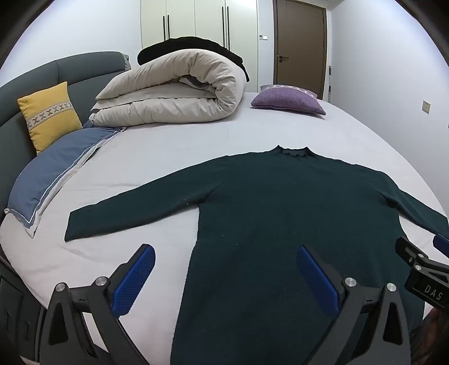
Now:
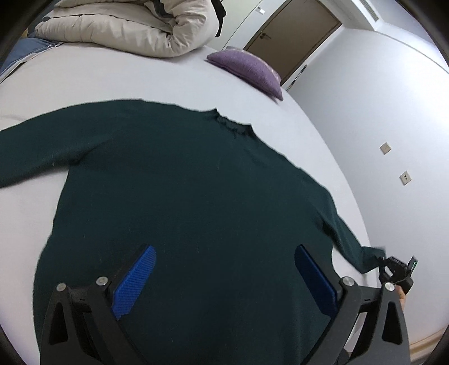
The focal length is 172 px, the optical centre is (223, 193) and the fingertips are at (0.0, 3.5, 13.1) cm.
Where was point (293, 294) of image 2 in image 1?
[368, 255]
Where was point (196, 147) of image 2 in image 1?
[275, 175]
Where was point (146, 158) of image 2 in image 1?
[247, 190]
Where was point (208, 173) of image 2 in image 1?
[288, 189]
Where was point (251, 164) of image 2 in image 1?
[316, 174]
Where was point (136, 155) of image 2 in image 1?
[240, 190]
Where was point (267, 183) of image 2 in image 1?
[330, 183]
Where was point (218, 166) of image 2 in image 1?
[293, 182]
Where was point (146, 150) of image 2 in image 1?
[245, 185]
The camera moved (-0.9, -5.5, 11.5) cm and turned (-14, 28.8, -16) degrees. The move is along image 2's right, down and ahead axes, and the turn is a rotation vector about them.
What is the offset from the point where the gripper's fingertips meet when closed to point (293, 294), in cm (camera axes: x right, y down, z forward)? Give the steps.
In image 1: (368, 255)
Lens distortion: too large to triangulate
Depth ≈ 19.7 cm
Right of the camera ≈ 9.7 cm
Down from the camera ≈ 14.1 cm
Offset = (right, down, depth) - fingertips = (9.7, 14.1, 19.7) - (0.0, 3.5, 13.1) = (9.7, 10.6, 6.6) cm
Between the fingers? no
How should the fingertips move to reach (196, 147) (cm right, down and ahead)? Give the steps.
In image 1: (275, 175)
Lens distortion: too large to triangulate
Depth ≈ 25.5 cm
Right of the camera ≈ -4.3 cm
Down from the camera ≈ -7.1 cm
Offset = (right, down, depth) - fingertips = (-4.3, -7.1, 25.5) - (0.0, 3.5, 13.1) = (-4.3, -10.6, 12.4) cm
Between the fingers? no
